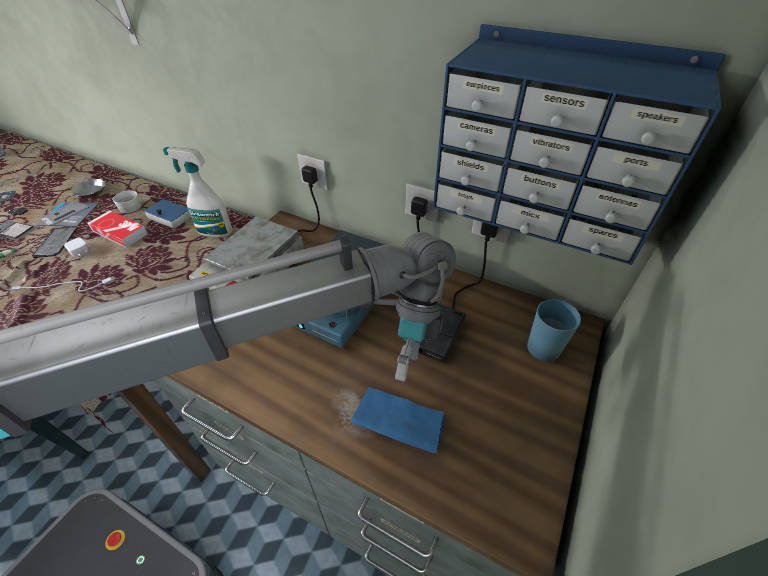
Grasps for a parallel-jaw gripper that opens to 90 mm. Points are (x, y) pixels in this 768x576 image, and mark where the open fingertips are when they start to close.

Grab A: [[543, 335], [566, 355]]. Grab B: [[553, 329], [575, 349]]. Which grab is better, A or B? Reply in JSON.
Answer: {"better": "B", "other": "finger_hits_object"}

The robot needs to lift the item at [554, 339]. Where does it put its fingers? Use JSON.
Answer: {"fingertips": [[529, 328], [574, 340]]}

